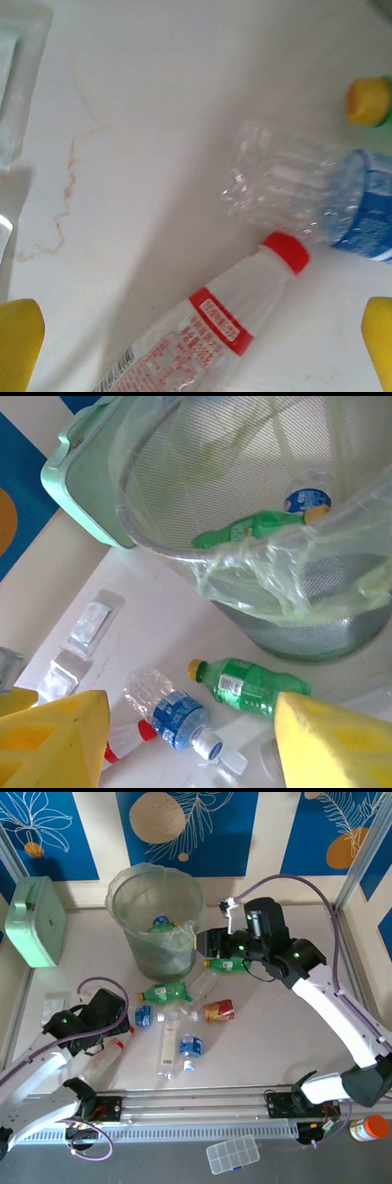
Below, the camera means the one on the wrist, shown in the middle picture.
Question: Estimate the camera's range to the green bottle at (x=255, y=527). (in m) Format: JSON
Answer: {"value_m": 0.314}

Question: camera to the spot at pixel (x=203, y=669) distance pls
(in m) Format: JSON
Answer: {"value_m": 0.442}

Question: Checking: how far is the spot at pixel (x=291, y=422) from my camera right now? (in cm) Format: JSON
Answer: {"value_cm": 36.6}

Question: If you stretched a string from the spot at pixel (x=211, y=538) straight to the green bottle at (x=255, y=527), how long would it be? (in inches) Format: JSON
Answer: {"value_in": 1.9}

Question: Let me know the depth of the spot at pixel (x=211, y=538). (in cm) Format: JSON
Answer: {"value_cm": 34.0}

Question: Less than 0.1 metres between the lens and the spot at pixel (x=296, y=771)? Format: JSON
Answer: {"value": true}

